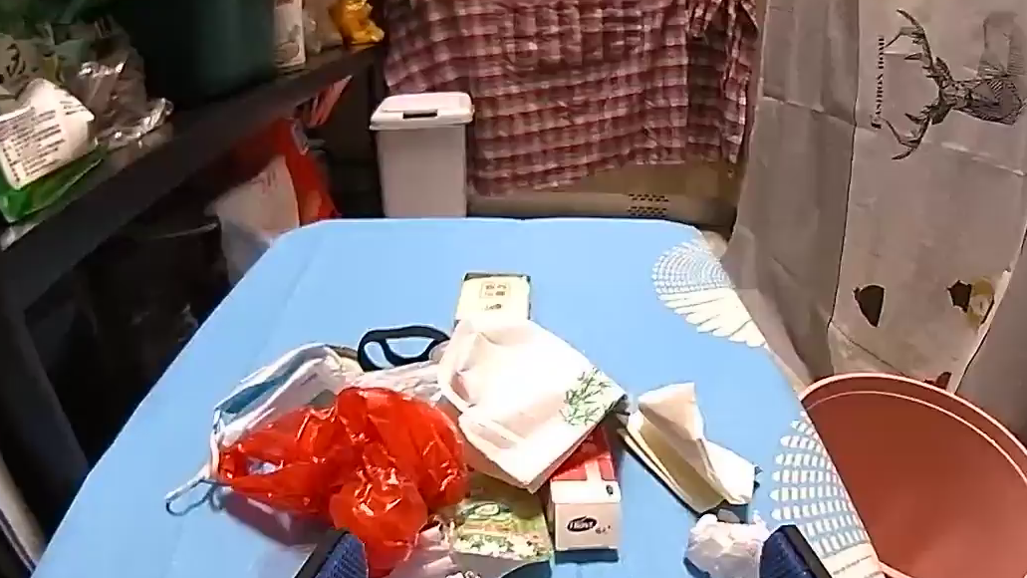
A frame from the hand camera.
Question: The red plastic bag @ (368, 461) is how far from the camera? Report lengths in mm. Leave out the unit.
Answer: 249

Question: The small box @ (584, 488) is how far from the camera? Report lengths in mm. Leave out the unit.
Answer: 303

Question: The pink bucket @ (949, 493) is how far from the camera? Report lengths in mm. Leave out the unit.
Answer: 495

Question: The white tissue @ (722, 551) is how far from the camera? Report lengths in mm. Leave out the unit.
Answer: 273

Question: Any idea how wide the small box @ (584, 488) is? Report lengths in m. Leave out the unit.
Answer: 0.036

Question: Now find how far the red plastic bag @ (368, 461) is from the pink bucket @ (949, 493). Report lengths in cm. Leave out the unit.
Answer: 51.9

